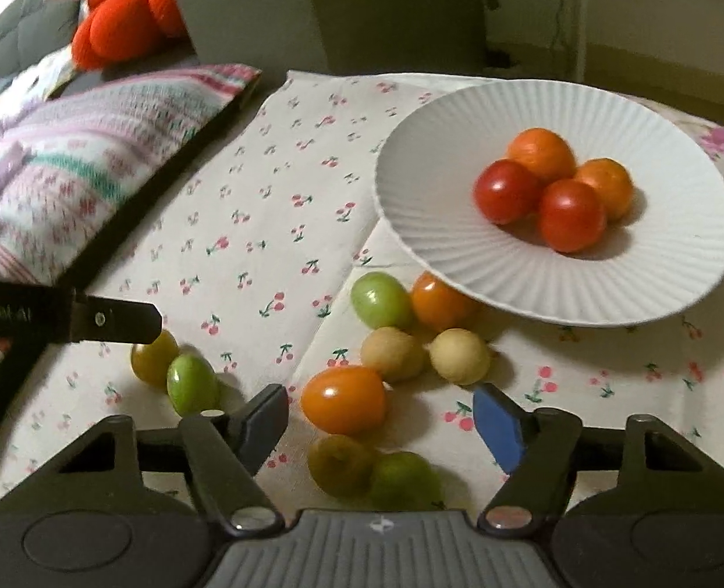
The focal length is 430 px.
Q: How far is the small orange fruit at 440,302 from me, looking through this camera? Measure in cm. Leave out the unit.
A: 19.7
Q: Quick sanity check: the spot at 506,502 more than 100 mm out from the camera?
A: no
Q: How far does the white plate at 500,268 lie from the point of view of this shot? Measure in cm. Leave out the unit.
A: 19.9
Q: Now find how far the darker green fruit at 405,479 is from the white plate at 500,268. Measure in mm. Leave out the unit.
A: 106
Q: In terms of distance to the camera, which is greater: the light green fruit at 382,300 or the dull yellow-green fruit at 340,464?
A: light green fruit
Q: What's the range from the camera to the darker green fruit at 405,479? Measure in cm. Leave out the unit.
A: 15.4
